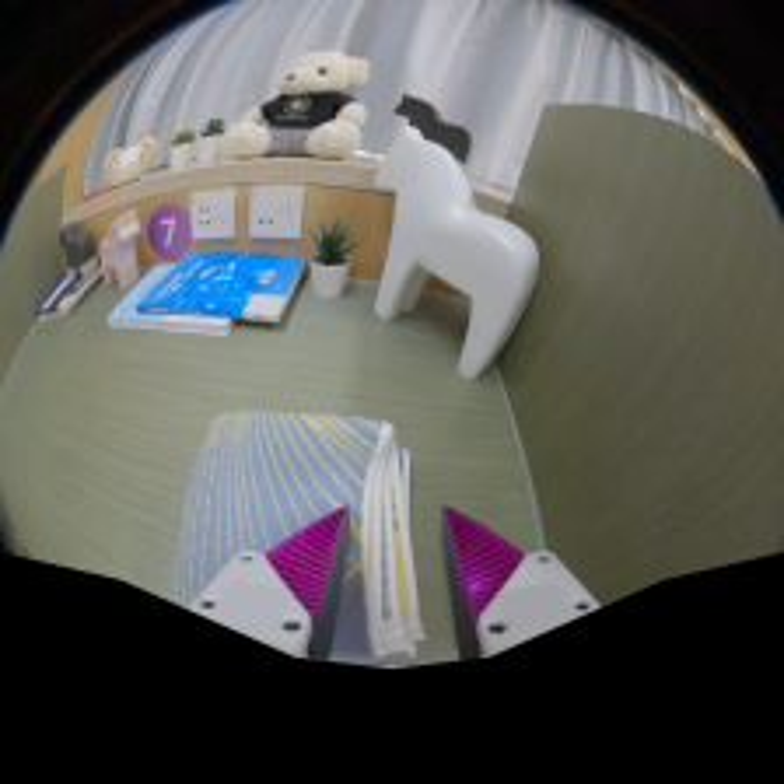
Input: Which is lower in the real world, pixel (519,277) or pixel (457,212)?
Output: pixel (519,277)
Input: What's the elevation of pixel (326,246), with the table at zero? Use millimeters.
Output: 78 mm
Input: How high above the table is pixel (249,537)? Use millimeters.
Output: 16 mm
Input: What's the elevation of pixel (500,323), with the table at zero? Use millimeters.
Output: 91 mm
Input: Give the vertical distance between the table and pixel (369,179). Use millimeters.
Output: 176 mm
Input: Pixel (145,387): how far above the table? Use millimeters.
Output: 0 mm
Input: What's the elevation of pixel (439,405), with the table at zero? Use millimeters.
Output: 0 mm
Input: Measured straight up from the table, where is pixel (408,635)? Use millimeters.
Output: 32 mm
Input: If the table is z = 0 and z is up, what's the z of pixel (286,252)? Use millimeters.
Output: 37 mm
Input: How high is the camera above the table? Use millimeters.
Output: 250 mm
